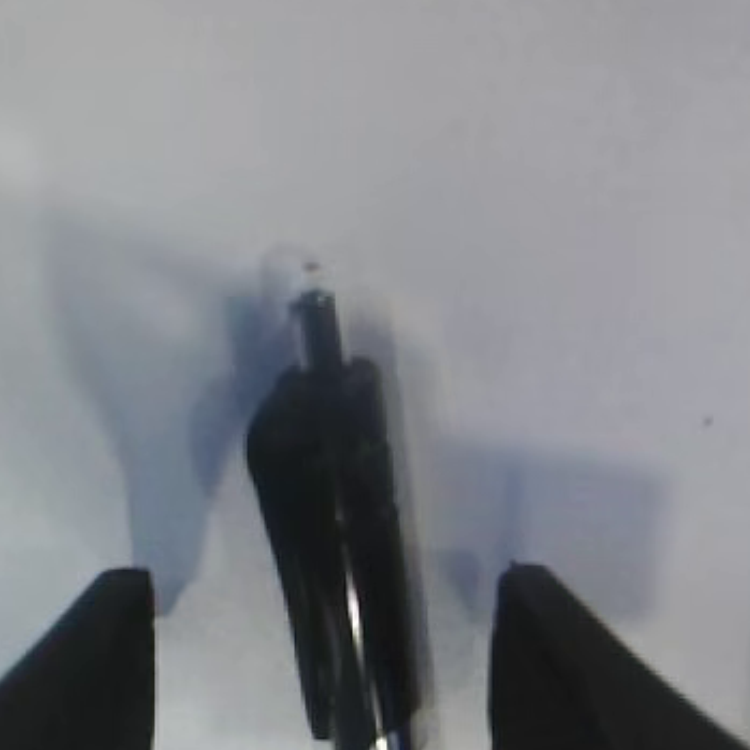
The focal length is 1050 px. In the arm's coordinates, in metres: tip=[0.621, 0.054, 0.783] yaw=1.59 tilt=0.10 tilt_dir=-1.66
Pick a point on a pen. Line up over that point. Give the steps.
Pen: at (323, 473)
Spot straight below the gripper: (322, 639)
Gap right in the image ≈ 0.000 m
Gap up in the image ≈ 0.021 m
Image right, in the arm's axes = (cos(yaw), sin(yaw)) = (cos(1.59), sin(1.59)) = (-0.019, 1.000)
Image up, in the arm's axes = (-sin(yaw), cos(yaw)) = (-1.000, -0.019)
Move = gap right × image right + gap up × image up = 0.000 × (-0.019, 1.000) + 0.021 × (-1.000, -0.019) = (-0.021, 0.000) m
Goal = tip + move = (0.621, 0.054) + (-0.021, 0.000) = (0.600, 0.054) m
Distance to move = √((-0.021)² + 0.000²) = 0.021 m
Lined up before moving (within 0.02 m)? 0.021 ≥ 0.02, so no
